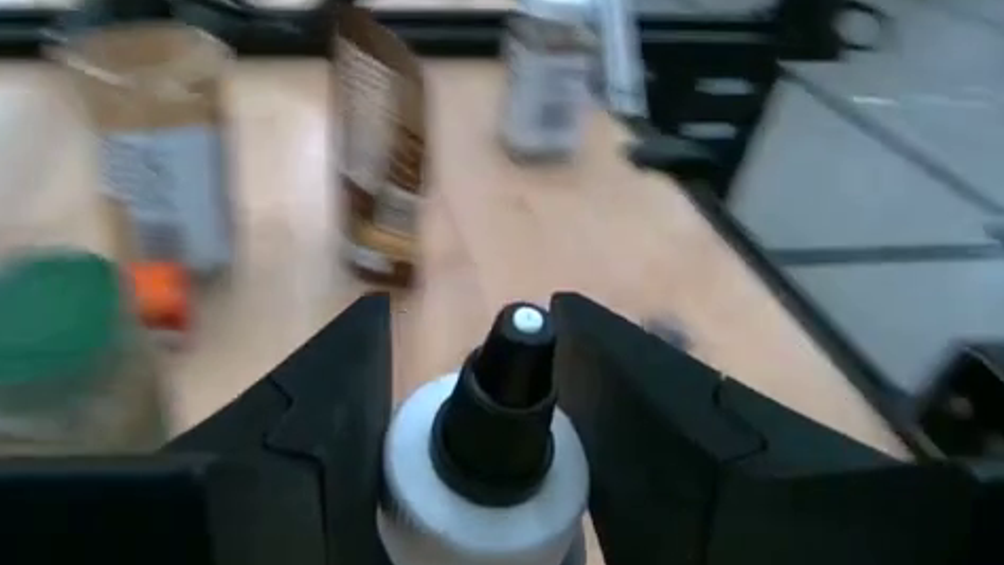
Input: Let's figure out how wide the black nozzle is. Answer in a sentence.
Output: That'd be about 0.5 in.
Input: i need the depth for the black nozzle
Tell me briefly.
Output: 3.0 in.
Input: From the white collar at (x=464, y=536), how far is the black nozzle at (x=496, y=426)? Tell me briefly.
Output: Roughly 0.6 in.
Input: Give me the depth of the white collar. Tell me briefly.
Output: Roughly 3.1 in.
